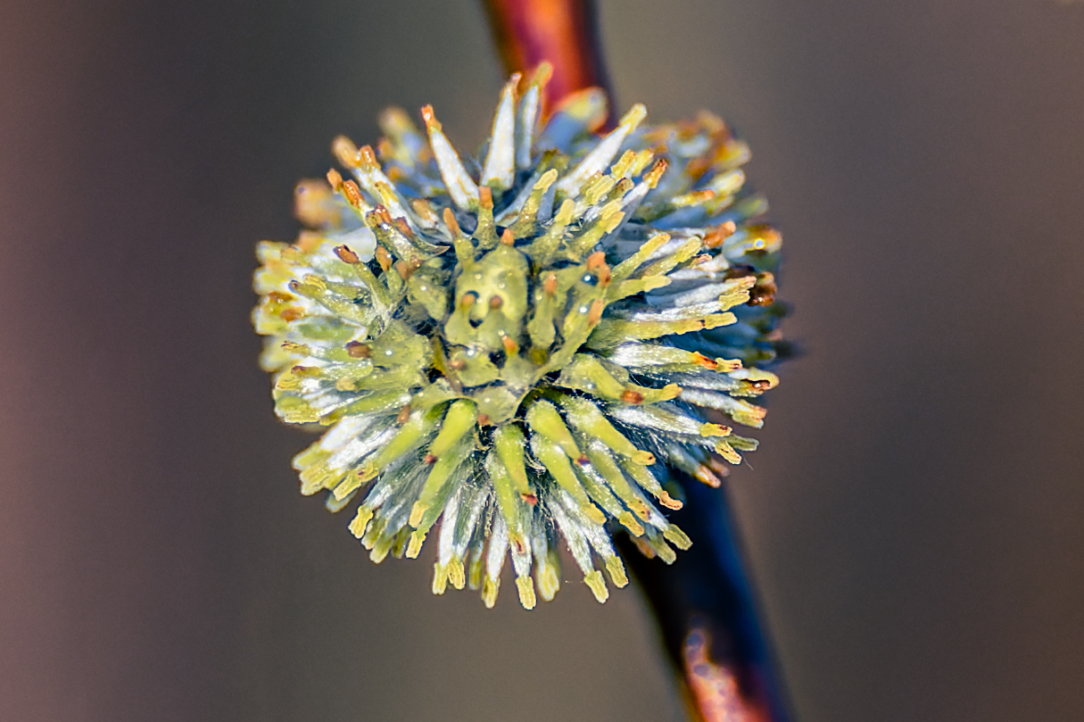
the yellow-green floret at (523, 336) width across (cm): 1.5
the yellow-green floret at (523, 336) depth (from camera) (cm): 2.7
